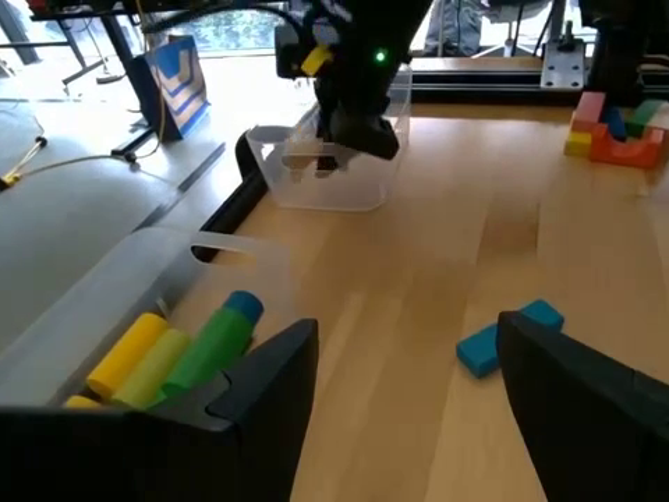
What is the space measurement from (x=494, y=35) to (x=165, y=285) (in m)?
2.774

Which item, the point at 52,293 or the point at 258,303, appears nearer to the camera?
the point at 258,303

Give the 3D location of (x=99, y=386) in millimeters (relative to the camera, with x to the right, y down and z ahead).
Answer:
(-159, 92, 307)

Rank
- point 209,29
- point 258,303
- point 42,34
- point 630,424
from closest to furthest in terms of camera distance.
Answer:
point 630,424 < point 258,303 < point 209,29 < point 42,34

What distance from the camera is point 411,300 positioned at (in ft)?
1.179

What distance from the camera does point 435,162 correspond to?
508mm

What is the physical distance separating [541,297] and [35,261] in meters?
2.194

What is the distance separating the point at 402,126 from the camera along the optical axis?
0.523 meters

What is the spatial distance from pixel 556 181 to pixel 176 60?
2742 millimetres

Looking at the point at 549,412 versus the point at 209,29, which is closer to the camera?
the point at 549,412

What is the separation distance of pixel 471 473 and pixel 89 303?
279 millimetres

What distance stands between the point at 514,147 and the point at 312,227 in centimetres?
25.3

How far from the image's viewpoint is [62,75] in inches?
143.83

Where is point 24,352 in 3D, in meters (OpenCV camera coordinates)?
(-0.193, 0.063, 0.284)

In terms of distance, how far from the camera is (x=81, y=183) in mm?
2470

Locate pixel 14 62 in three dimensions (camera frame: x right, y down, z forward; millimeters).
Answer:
(-2632, -1556, 3782)

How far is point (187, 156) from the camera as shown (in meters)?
2.540

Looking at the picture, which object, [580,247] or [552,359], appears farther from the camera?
[580,247]

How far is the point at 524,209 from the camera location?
422mm

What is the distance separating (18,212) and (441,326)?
8.570 feet

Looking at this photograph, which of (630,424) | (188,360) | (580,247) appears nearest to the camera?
(630,424)

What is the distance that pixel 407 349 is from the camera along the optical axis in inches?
12.81

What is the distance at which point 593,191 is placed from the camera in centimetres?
42.6
